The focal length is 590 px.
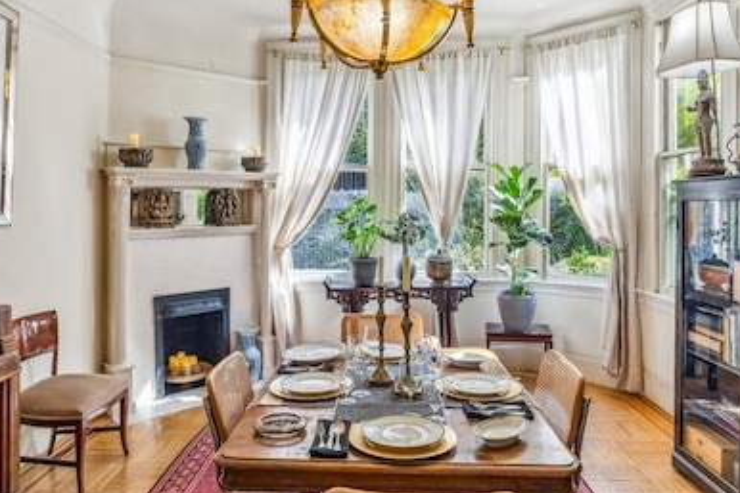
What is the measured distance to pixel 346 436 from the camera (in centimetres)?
177

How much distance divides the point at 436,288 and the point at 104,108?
105 inches

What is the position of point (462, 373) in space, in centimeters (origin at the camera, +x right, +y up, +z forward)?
(37, -50, 243)

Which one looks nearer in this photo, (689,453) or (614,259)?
(689,453)

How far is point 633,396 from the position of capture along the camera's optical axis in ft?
14.3

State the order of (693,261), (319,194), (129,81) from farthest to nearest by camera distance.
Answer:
(319,194), (129,81), (693,261)

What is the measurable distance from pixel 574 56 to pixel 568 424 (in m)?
3.30

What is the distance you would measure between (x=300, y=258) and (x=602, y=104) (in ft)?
8.84

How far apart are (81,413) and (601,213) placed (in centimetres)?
359

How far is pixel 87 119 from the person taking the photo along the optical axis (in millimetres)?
3712

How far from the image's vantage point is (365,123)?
5.00 metres

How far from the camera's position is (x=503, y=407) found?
201cm

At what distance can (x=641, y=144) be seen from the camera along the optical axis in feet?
13.8

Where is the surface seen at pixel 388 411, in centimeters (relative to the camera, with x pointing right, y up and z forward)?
(6, -53, 198)

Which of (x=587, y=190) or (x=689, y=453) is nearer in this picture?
(x=689, y=453)

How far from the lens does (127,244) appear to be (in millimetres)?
3919

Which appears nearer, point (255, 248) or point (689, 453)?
point (689, 453)

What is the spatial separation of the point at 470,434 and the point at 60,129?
115 inches

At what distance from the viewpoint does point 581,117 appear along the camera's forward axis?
4443mm

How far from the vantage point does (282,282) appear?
4898 mm

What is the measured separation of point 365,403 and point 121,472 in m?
1.84

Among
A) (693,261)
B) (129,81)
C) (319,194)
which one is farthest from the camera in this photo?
(319,194)

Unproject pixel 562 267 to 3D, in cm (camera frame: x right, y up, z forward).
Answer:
(154, -16, 479)
